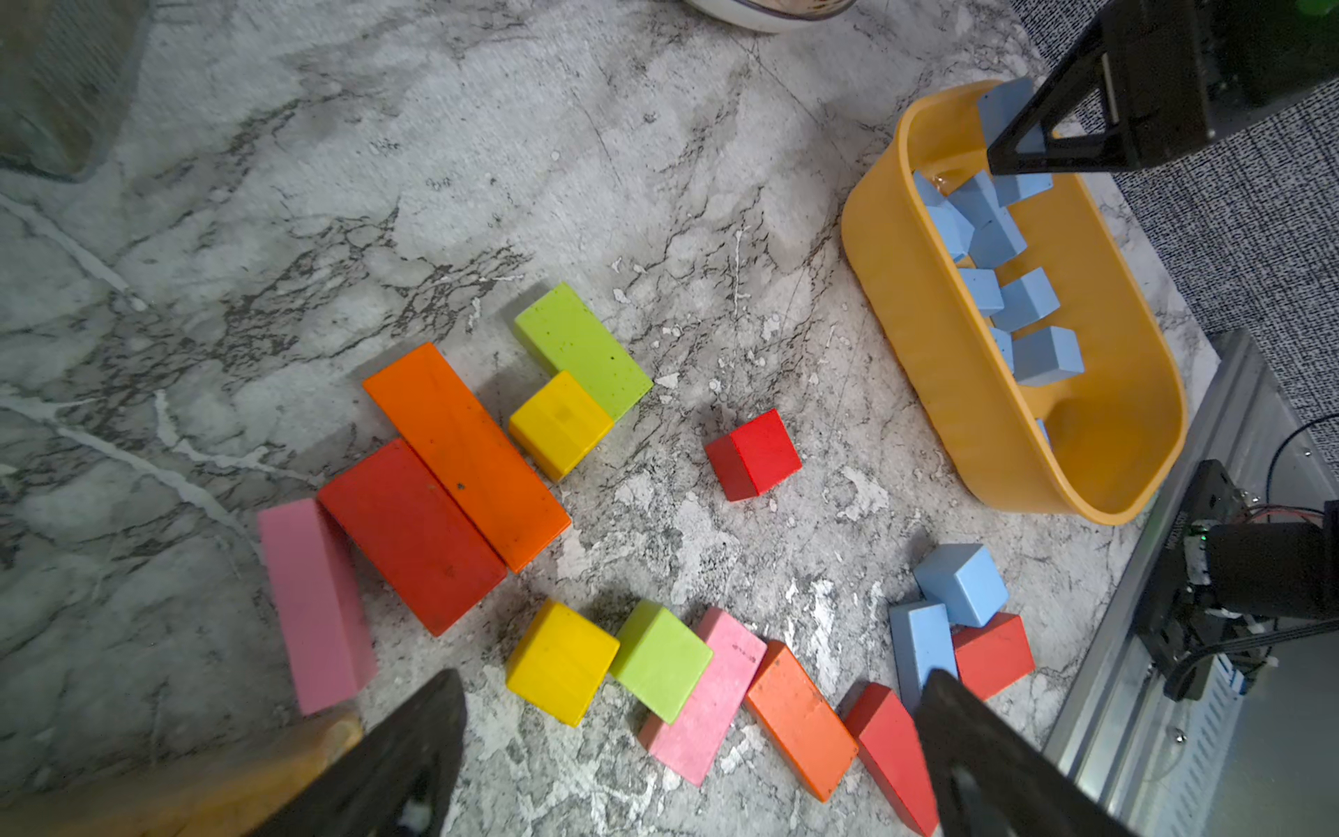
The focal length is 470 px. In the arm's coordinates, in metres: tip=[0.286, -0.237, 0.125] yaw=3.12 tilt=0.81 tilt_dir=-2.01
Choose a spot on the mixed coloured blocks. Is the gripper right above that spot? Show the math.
Mixed coloured blocks: pixel (464, 450)
Spot straight below the gripper: (595, 632)
Gap right in the image: about -0.049 m
Gap up in the image: about 0.061 m
Image right, in the arm's axes = (cos(yaw), sin(yaw)) = (cos(3.12), sin(3.12)) = (-1.000, 0.022)
Image up, in the arm's axes = (-sin(yaw), cos(yaw)) = (-0.022, -1.000)
Move = gap right * image right + gap up * image up = -0.049 * (-1.000, 0.022) + 0.061 * (-0.022, -1.000) = (0.048, -0.062) m
Goal = tip + move = (0.286, -0.237) + (0.048, -0.062) = (0.334, -0.299) m
Distance to move = sqrt(0.048^2 + (-0.062)^2) = 0.078 m
Lined up (within 0.02 m)? 0.078 >= 0.02, so no
